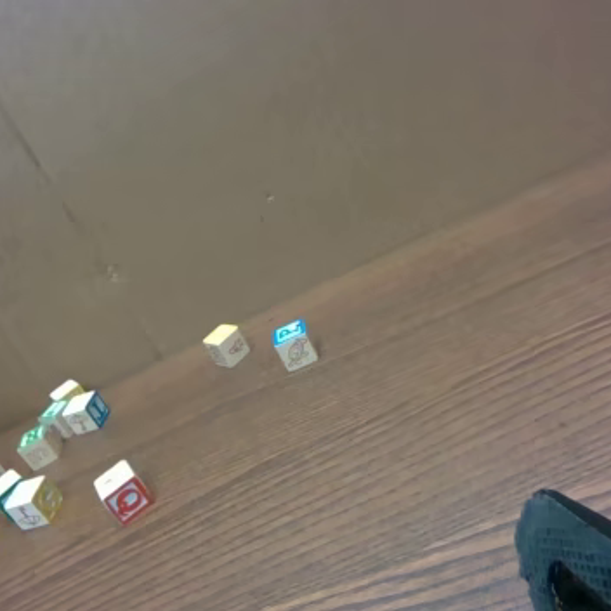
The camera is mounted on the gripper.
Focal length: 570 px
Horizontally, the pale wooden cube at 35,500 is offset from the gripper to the left.
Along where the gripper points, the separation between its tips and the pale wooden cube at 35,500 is 287 mm.
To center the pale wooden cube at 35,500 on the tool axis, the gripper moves 183 mm to the left and 268 mm down.
